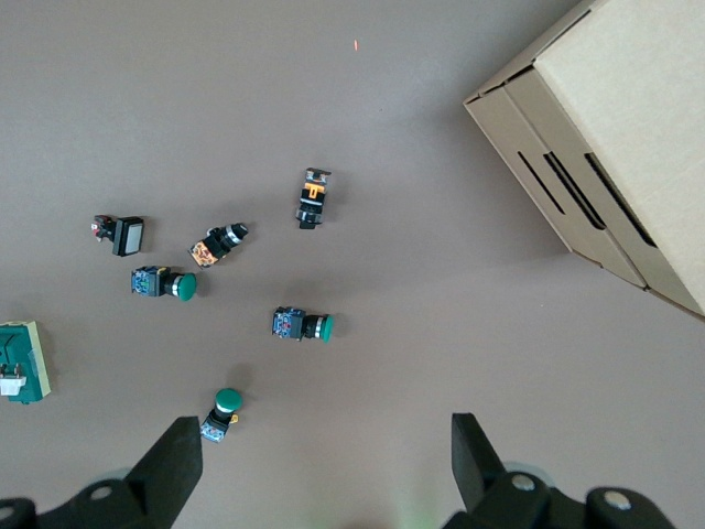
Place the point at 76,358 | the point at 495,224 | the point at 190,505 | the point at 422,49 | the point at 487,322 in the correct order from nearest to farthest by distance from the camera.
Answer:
the point at 422,49, the point at 495,224, the point at 487,322, the point at 76,358, the point at 190,505

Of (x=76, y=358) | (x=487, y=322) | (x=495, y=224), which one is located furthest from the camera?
(x=76, y=358)

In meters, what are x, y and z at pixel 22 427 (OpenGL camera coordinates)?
(-0.537, -0.260, -0.683)

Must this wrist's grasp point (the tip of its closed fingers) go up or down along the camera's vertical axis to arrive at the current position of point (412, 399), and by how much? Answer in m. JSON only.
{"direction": "down", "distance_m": 0.138}

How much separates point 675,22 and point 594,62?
0.170 feet

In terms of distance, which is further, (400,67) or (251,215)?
(251,215)

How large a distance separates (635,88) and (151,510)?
343mm

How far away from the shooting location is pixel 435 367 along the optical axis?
617 mm

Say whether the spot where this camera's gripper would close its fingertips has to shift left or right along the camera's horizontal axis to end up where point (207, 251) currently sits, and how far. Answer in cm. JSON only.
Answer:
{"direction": "left", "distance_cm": 18.3}

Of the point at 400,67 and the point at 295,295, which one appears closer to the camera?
the point at 400,67

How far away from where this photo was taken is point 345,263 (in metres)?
0.583

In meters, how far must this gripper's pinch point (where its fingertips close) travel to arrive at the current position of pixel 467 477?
0.057

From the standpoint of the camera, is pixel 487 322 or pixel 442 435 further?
pixel 442 435

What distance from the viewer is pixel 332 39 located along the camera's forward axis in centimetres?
51.0

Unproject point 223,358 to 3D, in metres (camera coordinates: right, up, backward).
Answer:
(-0.196, -0.137, -0.631)

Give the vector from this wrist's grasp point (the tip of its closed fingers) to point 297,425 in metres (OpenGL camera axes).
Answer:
(-0.077, -0.187, -0.492)

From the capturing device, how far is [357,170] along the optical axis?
549 millimetres

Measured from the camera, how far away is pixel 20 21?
52.3 cm

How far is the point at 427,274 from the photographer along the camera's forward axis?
1.906 ft

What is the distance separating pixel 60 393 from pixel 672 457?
946mm

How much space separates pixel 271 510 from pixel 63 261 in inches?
19.95

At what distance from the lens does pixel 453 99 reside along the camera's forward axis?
521 mm

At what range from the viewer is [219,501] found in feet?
2.304

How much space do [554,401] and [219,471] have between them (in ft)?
1.749

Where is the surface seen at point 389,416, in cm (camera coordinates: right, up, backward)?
(5.2, -22.6, -64.3)

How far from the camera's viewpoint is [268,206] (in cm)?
56.8

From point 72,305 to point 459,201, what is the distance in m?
0.574
